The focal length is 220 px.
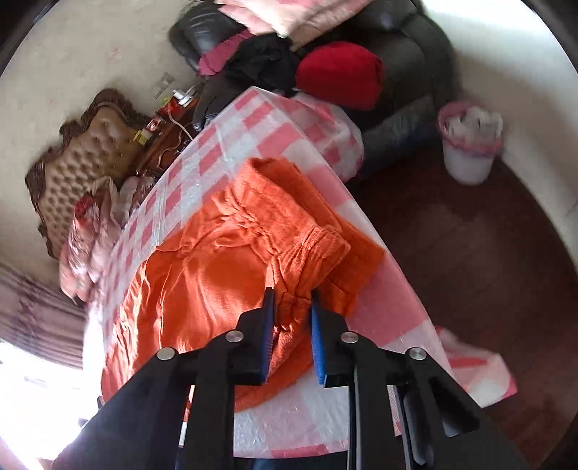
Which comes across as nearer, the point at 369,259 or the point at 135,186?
the point at 369,259

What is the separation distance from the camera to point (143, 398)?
0.043m

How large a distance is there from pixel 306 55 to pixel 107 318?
3.092 feet

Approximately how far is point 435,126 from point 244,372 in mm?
916

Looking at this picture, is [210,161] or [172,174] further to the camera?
[172,174]

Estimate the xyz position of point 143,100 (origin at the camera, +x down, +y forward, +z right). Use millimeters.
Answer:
(-911, 1008, -966)

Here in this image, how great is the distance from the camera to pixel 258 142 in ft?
0.955

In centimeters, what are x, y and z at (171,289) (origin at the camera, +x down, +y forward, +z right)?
(5.9, 22.9, -14.0)

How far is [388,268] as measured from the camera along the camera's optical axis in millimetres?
145

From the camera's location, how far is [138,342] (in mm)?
222

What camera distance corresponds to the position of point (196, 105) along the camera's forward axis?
2.837ft

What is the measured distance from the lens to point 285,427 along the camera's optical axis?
0.443 ft

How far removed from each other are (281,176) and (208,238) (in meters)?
0.107

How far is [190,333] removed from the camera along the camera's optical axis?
0.190 m

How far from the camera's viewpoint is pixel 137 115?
1045mm

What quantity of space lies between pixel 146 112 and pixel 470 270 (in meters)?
1.914

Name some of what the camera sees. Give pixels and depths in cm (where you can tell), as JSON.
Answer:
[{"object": "dark sofa", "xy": [397, 47]}, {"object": "checked desk", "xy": [253, 123], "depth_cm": 32.6}, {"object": "white bin", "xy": [470, 145], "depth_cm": 46.4}, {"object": "pants", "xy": [217, 275], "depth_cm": 19.5}, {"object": "red cushion", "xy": [340, 72], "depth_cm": 40.1}]

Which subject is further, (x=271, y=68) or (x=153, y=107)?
(x=153, y=107)
